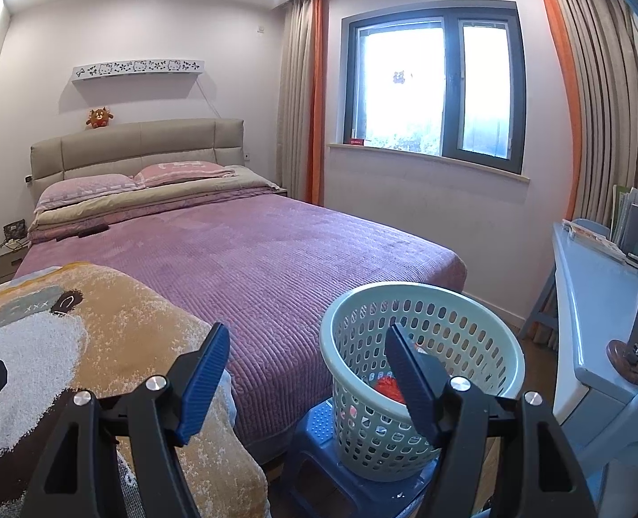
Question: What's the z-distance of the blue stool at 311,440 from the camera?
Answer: I'd estimate 40.8 centimeters.

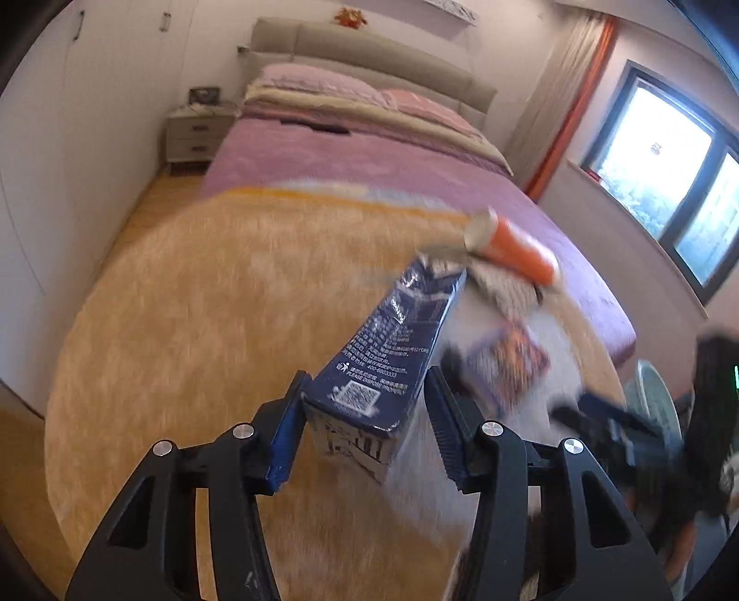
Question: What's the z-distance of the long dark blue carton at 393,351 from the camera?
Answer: I'd estimate 12.1 centimeters.

